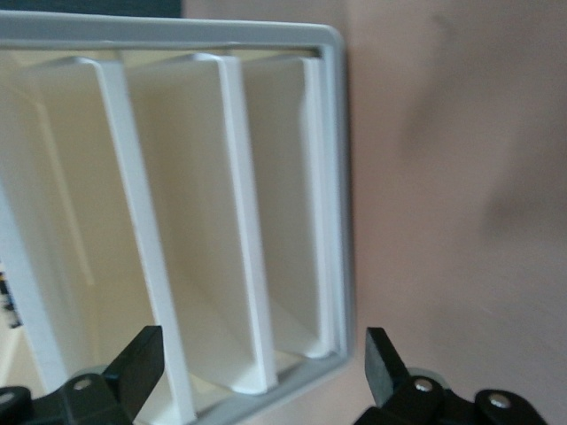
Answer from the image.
**Guess how far pixel (456,213) is from the lens.**
7.8 inches.

**How far from the camera would you say pixel (532,247) is?**
6.6 inches.

**From the camera's viewpoint, is pixel (129,102) closer in than pixel (88,274)?**
Yes.

**Q: distance between pixel (129,102) and pixel (456,213)?**
7.7 inches.

**Where along the depth axis is pixel (134,393), counting from the camera?**
4.8 inches.

**the camera and pixel (259,349) less than 6 inches apart?**
No.

**How far away from the viewer does pixel (365,260) sit?**
11.0 inches.

